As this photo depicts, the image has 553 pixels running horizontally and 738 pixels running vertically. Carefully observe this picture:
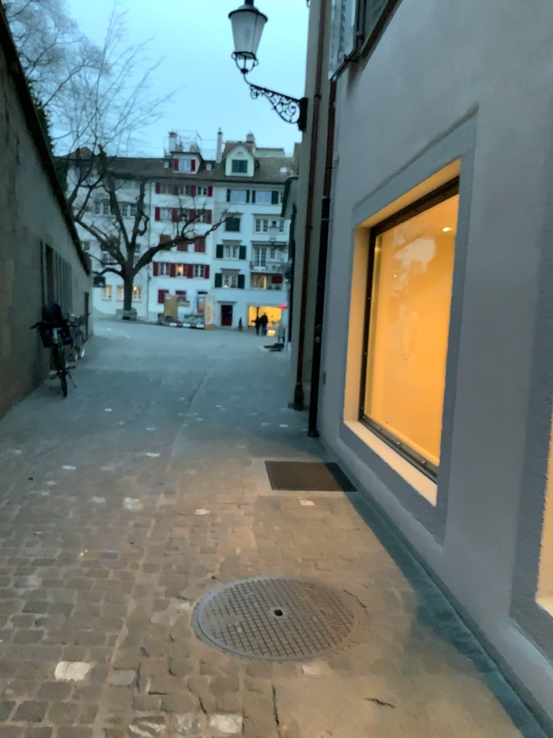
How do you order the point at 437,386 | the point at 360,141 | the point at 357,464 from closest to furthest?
the point at 437,386 < the point at 357,464 < the point at 360,141

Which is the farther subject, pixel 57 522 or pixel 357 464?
pixel 357 464

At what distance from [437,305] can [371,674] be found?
7.27 ft

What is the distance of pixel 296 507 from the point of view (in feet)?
13.4

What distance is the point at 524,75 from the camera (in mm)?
2230

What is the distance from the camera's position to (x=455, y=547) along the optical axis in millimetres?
2705

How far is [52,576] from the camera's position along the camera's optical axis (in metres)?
2.86

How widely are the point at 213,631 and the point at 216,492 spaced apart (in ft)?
6.10

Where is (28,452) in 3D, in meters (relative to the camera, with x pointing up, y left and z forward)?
(-0.71, 1.91, 4.80)

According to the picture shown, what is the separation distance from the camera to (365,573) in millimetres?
3061

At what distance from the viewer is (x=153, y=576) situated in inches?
116

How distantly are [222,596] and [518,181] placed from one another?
210 centimetres

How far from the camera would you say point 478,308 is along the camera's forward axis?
2549mm

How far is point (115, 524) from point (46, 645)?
4.21ft

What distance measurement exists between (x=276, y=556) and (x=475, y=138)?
223cm

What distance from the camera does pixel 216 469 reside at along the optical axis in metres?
4.91

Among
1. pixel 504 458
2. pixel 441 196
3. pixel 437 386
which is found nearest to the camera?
pixel 504 458

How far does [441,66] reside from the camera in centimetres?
314

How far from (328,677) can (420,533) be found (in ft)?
3.76

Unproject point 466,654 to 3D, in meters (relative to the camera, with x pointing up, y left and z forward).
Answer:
(-1.12, -0.73, 2.35)

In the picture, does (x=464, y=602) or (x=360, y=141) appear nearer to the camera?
(x=464, y=602)

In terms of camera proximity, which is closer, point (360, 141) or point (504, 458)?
point (504, 458)

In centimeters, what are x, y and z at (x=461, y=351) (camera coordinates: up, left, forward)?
(4, -82, 272)
